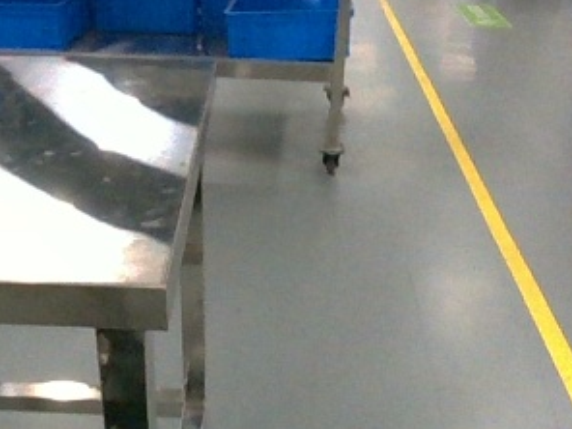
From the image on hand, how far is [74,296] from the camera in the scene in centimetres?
54.1

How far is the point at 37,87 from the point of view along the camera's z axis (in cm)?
97.4

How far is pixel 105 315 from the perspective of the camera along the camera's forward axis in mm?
547

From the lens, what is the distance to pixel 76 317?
547 mm

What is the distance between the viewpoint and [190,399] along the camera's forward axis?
1.314 meters

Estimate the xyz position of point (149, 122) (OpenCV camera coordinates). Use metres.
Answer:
(-0.153, -0.101, 0.869)

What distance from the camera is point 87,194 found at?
683 millimetres

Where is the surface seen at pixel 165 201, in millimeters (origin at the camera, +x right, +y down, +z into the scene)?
(-106, -10, 676)

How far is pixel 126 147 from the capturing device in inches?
31.07

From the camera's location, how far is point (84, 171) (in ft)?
2.397

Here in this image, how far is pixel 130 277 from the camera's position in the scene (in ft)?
1.803
